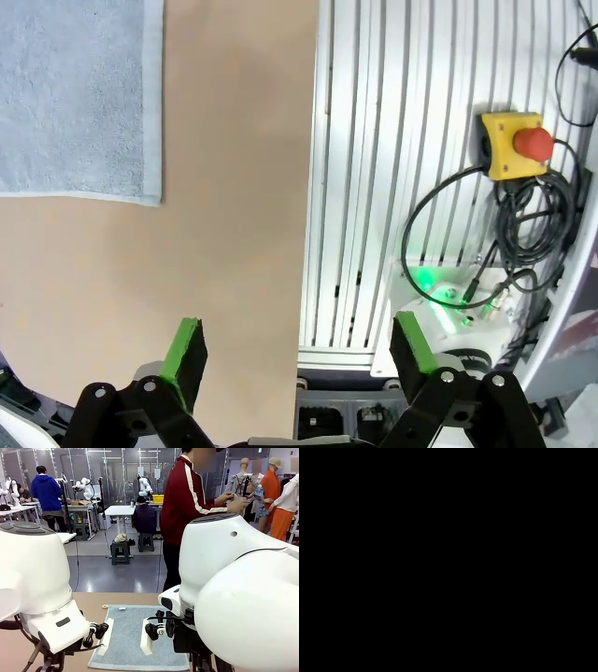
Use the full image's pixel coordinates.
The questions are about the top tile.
nearer of the yellow emergency stop box located at (513, 143) and pixel (258, 148)	Pixel (258, 148)
pixel (387, 247) distance to camera	47 cm
pixel (258, 148) → the yellow emergency stop box located at (513, 143) length	29 cm
estimated depth of pixel (46, 135)	27 cm
camera range to pixel (500, 277)	44 cm
pixel (218, 348) depth value	38 cm
closer to camera (pixel (12, 124) vs pixel (363, 194))	Pixel (12, 124)
